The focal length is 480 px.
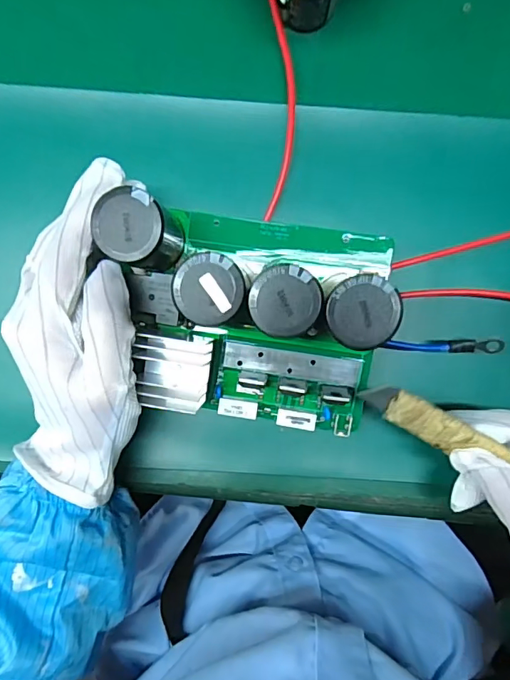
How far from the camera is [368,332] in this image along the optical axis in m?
0.225

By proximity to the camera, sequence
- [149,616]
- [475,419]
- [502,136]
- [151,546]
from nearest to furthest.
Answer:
[475,419] → [502,136] → [149,616] → [151,546]

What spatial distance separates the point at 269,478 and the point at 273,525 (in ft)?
0.430

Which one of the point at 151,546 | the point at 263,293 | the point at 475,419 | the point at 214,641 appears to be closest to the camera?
the point at 263,293

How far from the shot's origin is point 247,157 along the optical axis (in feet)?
0.991

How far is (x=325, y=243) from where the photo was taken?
277mm

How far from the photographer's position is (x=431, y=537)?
0.409 meters

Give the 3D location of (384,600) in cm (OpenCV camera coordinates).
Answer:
(9.9, 19.9, 35.5)

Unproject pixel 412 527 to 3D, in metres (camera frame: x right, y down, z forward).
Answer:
(0.138, 0.166, 0.418)

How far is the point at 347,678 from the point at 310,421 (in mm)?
131

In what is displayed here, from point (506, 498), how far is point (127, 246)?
0.719ft

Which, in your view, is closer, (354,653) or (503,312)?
(354,653)

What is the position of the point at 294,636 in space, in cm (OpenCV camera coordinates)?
(2.1, 16.0, 24.6)

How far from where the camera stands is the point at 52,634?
0.254 metres

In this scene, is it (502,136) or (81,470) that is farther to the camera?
(502,136)

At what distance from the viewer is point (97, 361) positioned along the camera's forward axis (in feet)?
0.702

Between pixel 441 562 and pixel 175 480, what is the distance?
0.255 metres

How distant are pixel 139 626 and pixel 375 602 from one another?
19.1 centimetres

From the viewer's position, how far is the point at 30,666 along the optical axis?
0.789 feet

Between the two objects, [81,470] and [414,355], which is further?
[414,355]

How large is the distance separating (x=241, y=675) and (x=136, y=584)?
215 mm

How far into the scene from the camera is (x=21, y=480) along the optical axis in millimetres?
257

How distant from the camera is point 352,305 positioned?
22.3cm
